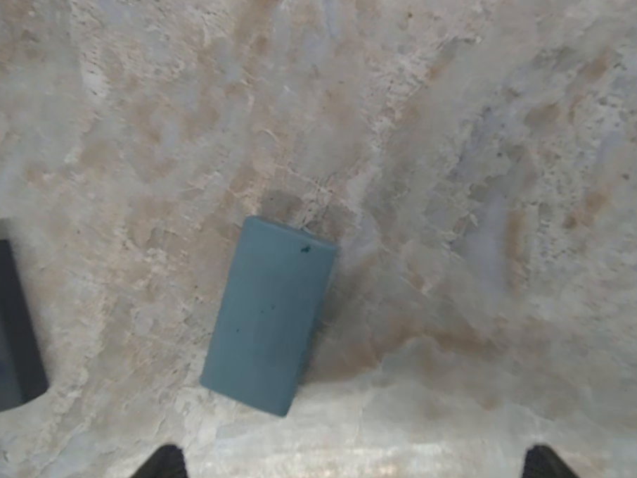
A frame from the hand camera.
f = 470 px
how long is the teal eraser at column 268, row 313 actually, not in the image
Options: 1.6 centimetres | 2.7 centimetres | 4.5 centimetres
4.5 centimetres
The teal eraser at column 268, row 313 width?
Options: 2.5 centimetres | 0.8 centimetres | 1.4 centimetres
2.5 centimetres
